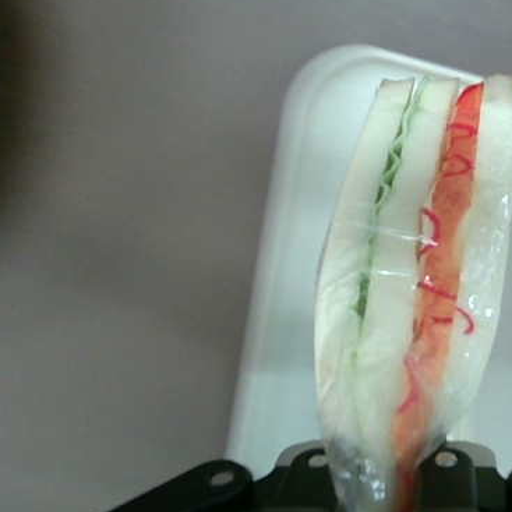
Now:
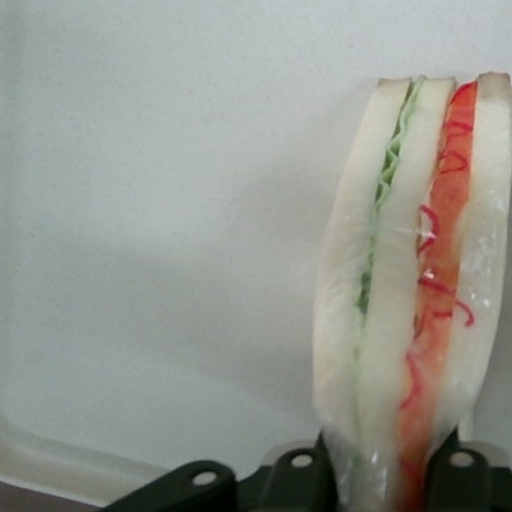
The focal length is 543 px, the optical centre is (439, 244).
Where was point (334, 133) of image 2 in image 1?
out of view
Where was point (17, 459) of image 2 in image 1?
out of view
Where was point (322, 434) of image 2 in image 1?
on the gripper
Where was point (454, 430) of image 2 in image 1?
on the gripper
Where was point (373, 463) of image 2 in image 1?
moved
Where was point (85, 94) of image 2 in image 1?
hidden
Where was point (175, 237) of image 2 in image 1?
hidden
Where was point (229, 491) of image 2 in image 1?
on the gripper
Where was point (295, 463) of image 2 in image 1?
on the gripper
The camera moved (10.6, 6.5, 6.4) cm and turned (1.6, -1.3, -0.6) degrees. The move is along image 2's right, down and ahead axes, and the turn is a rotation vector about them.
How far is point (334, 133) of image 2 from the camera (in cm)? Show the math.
In image 1: out of view, so can't triangulate
Depth ~ 20.0 cm
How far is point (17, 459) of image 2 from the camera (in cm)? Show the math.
In image 1: out of view, so can't triangulate
Depth ~ 24.5 cm
